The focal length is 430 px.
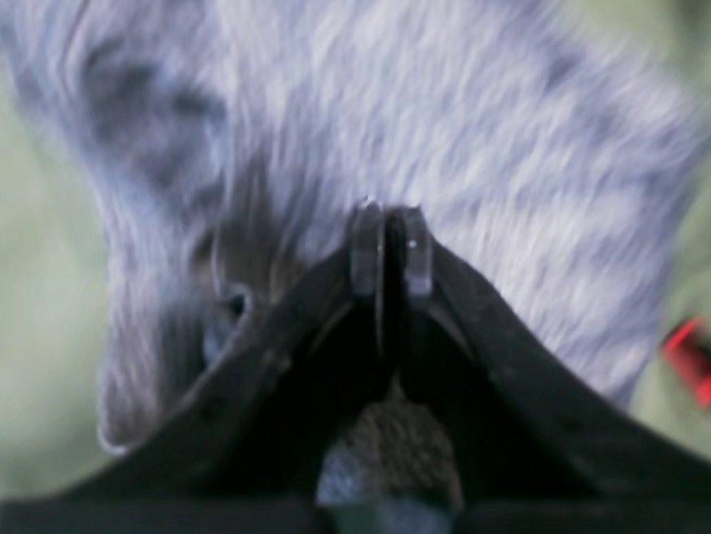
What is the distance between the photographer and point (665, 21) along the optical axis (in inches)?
6.55

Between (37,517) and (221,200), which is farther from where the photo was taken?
(221,200)

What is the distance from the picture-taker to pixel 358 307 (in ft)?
0.282

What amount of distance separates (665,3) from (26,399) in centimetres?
26.6

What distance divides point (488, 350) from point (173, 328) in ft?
0.290

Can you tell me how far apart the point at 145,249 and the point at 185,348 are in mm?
29

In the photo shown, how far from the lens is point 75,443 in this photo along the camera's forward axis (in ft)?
0.383

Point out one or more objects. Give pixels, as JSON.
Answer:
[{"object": "blurred T-shirt", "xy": [434, 121]}]

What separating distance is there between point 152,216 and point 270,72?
5.6cm

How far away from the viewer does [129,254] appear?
0.123 meters

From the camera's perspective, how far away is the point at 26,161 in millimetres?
124

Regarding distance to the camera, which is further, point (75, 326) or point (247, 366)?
point (75, 326)

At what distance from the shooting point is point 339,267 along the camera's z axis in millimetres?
94

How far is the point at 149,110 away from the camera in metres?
0.128

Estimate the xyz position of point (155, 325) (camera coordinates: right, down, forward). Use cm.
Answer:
(-5.3, 1.6, 12.0)

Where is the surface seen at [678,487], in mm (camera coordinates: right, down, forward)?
(36, 25, 44)

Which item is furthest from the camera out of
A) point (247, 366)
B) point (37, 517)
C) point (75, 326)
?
point (75, 326)

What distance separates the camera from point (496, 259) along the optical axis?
136 millimetres
